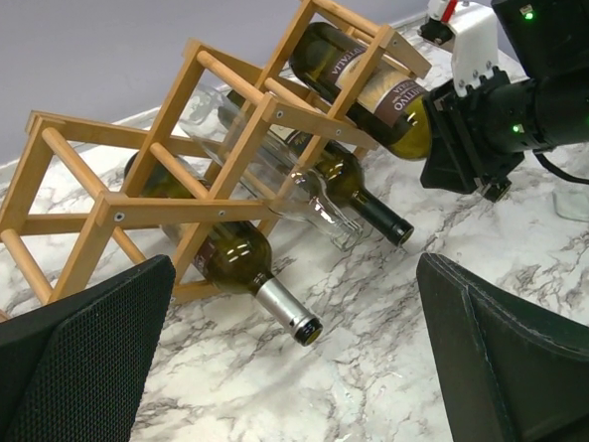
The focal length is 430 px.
1. Sweeping a vertical line from the image's left edge toward its right, would it reach the wine bottle located at (231, 262) before the dark green bottle located at (339, 166)?
yes
2. If you read the image row by row starting at the top edge, which of the wine bottle located at (231, 262) or the dark green bottle located at (339, 166) comes up first?
the dark green bottle
